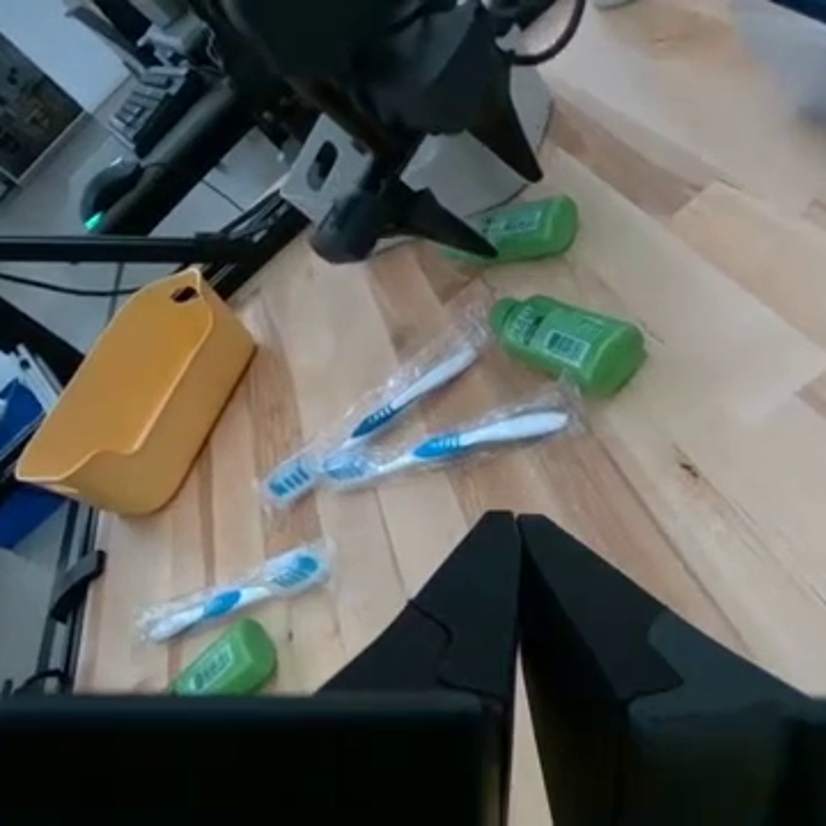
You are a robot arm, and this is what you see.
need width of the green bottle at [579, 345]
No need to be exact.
36 mm
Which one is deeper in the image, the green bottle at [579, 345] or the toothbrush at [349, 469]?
the toothbrush
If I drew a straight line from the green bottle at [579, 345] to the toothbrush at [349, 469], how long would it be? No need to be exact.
162 mm
